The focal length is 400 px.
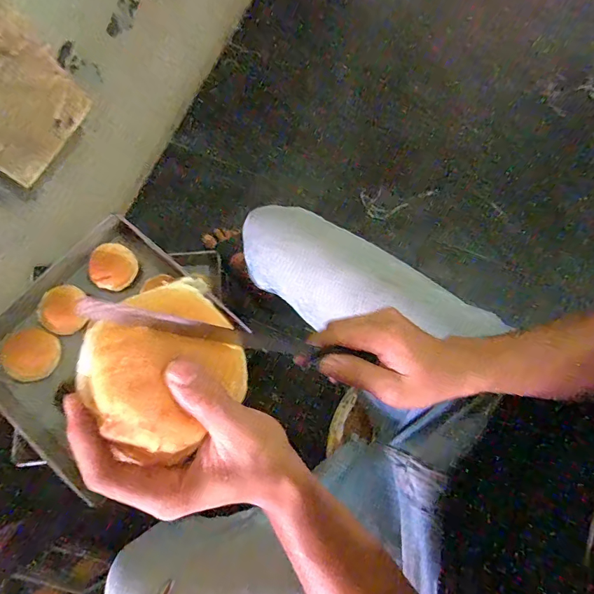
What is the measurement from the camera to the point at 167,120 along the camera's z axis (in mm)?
1058

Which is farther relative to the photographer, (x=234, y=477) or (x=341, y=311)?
(x=341, y=311)

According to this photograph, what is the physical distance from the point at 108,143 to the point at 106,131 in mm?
31

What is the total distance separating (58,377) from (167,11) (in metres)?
0.886

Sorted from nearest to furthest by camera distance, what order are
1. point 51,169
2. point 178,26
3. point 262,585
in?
point 262,585, point 51,169, point 178,26

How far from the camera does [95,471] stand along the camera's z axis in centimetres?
22.0

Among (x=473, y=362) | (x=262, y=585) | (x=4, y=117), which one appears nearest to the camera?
(x=473, y=362)

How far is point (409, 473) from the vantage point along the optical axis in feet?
1.522

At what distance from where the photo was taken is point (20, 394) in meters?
0.793

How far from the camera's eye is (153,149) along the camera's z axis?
1.071 metres

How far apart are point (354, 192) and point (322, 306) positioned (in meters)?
0.442

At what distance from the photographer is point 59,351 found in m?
0.835

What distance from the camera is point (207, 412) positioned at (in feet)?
0.752

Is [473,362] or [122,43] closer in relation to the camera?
[473,362]

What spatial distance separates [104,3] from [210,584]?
102.3 cm

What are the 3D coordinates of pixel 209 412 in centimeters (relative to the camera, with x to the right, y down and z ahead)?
(-5.0, 6.6, 23.0)

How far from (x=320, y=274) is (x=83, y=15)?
2.316 feet

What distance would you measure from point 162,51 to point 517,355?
3.442 feet

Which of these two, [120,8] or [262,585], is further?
[120,8]

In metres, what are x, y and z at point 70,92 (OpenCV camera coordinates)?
(-0.425, -0.384, 0.754)

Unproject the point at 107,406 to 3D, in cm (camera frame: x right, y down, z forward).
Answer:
(-10.5, 6.1, 22.3)

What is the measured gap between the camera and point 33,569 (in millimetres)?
679

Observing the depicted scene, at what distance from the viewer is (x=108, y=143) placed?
3.223 ft
